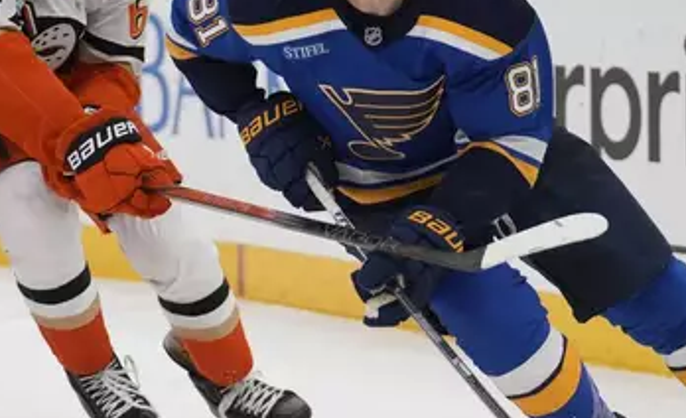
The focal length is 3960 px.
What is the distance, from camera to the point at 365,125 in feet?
19.5

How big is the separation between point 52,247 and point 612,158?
206cm

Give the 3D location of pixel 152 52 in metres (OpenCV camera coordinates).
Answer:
(-0.48, -0.40, 10.03)

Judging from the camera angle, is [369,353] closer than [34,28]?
No

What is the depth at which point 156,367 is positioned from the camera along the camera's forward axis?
27.7 feet

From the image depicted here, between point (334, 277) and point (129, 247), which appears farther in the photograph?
point (334, 277)

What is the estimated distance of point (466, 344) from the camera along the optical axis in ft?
19.0

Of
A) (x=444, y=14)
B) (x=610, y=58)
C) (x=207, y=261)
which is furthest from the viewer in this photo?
(x=610, y=58)

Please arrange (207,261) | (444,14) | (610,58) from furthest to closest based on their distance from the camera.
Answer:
(610,58)
(207,261)
(444,14)

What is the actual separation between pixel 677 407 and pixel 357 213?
168cm

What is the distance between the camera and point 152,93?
1019 cm

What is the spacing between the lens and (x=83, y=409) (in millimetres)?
7157

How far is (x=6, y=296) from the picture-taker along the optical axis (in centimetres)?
1003

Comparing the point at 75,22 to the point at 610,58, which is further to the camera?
the point at 610,58

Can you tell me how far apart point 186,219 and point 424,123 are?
38.9 inches

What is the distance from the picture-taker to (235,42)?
606cm

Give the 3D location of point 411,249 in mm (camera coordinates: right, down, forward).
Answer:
(94, 56, 5495)

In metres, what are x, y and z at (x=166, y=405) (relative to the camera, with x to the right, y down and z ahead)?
(-0.34, 0.38, 7.75)

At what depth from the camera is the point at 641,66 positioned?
26.4ft

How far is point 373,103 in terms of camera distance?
5.86m

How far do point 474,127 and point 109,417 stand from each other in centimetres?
113

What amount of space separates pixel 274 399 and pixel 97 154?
1.03m

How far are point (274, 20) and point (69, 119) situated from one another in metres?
0.49
